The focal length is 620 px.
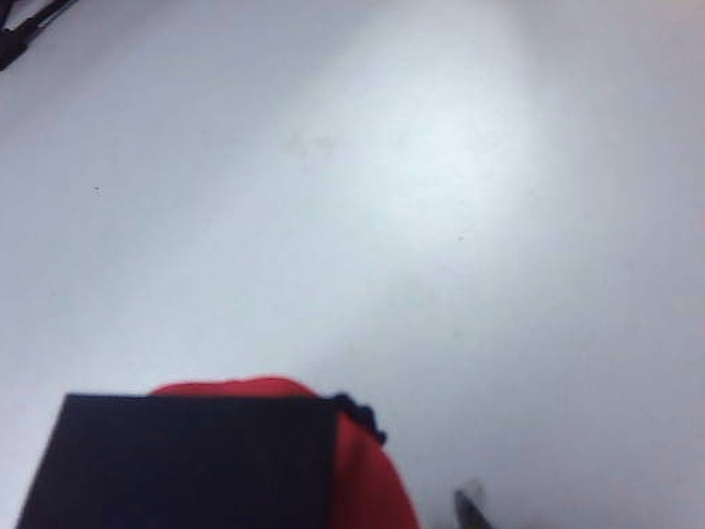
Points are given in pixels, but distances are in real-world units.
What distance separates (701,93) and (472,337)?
83 mm

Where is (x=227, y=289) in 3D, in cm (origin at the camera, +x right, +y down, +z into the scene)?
(-3.2, 0.7, 16.0)

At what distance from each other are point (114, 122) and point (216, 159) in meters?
0.055

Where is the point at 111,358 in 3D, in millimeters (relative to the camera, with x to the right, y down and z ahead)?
(-62, 24, 157)

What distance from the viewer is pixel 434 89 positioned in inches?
7.13

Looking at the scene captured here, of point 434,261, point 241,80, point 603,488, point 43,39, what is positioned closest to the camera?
point 603,488

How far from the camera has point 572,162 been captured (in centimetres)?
15.2

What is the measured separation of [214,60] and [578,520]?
188 mm

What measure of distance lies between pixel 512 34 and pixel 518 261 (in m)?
0.081

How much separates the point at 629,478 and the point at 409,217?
7.5cm

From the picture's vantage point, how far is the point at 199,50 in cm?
23.3

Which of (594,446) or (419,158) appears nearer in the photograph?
(594,446)

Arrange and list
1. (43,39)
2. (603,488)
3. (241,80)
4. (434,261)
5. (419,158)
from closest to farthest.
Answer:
(603,488) < (434,261) < (419,158) < (241,80) < (43,39)

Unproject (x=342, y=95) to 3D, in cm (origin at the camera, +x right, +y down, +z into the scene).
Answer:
(-0.3, -5.2, 19.2)

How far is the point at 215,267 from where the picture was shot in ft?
0.542

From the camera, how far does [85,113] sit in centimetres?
23.0

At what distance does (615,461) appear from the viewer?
0.111 m

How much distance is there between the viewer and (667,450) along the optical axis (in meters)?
0.110

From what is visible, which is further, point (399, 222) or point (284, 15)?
point (284, 15)

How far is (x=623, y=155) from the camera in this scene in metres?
0.149

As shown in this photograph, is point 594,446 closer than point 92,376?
Yes

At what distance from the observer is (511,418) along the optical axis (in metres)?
0.120
